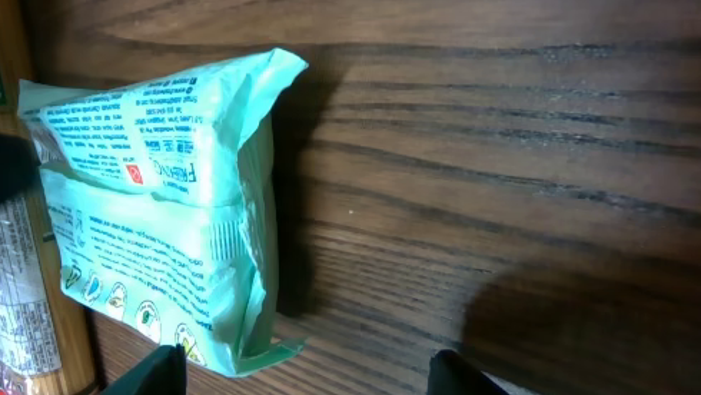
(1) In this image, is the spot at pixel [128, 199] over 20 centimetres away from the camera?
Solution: no
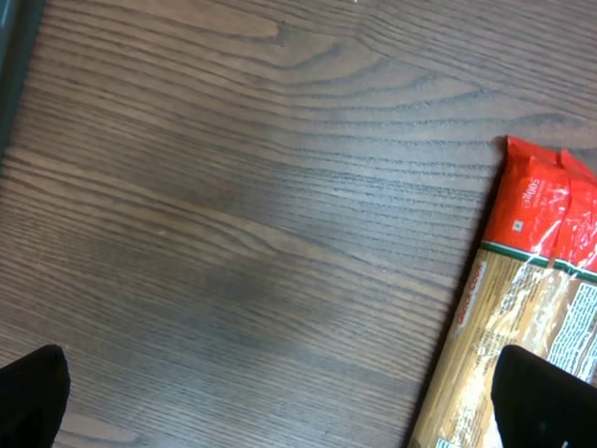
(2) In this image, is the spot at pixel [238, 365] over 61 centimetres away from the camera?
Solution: no
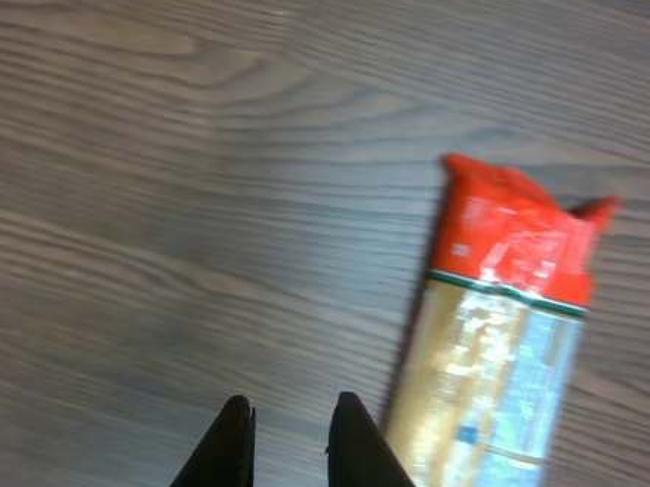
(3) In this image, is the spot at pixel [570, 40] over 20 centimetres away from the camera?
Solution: yes
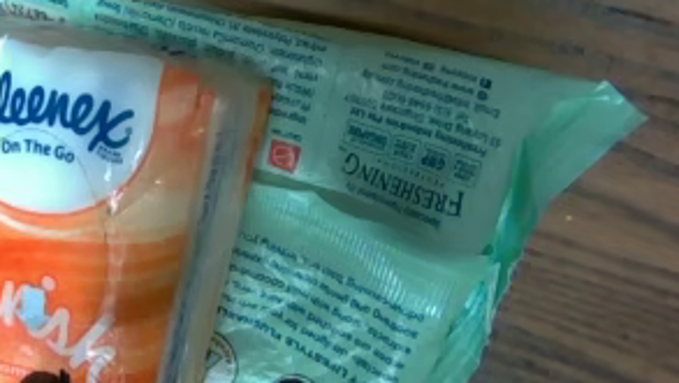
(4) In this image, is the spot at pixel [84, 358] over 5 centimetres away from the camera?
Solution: yes
